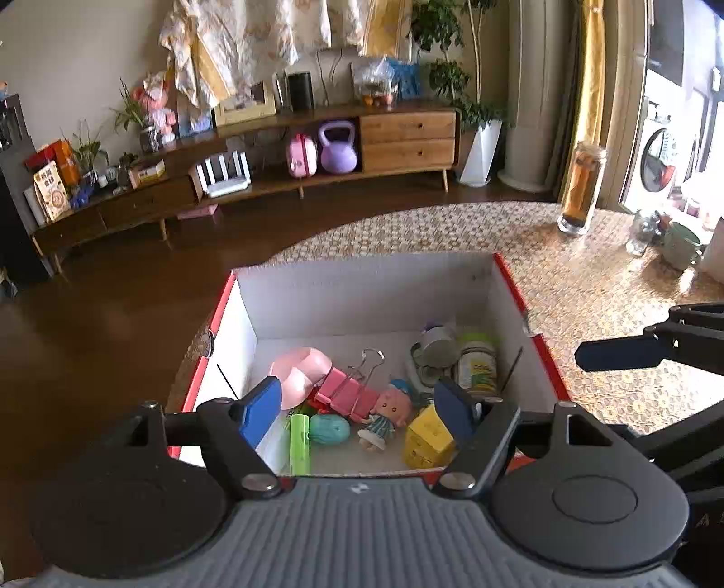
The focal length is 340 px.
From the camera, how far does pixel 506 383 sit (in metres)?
0.307

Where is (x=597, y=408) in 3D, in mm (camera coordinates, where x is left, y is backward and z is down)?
(-262, -292, 118)

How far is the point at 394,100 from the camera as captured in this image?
1.586 m

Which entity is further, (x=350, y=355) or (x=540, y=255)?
(x=540, y=255)

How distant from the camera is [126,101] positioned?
126.2 centimetres

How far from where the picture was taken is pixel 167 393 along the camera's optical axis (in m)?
0.951

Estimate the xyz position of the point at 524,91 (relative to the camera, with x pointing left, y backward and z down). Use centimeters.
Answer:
(-89.3, -141.3, -113.6)

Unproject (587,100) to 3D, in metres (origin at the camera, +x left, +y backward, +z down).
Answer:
(-1.145, -1.191, -1.010)

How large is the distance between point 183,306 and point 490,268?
1.242 meters

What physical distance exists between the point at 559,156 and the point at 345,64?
1.262 meters

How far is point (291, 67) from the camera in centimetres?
141.7

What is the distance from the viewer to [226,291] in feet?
1.034

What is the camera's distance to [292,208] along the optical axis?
1.716 m

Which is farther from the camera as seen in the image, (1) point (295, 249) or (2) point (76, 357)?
(2) point (76, 357)

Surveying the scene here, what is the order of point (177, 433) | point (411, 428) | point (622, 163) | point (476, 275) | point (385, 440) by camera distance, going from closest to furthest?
point (177, 433) < point (411, 428) < point (385, 440) < point (476, 275) < point (622, 163)

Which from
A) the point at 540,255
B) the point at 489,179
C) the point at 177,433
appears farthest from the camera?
the point at 489,179

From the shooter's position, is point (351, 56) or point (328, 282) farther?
point (351, 56)

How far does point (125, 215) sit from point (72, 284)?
1.802 ft

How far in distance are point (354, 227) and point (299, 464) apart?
0.424m

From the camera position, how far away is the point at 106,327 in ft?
3.848

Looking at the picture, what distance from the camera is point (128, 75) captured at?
46.82 inches

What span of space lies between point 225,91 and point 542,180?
1.800m

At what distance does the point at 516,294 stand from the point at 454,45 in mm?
1764
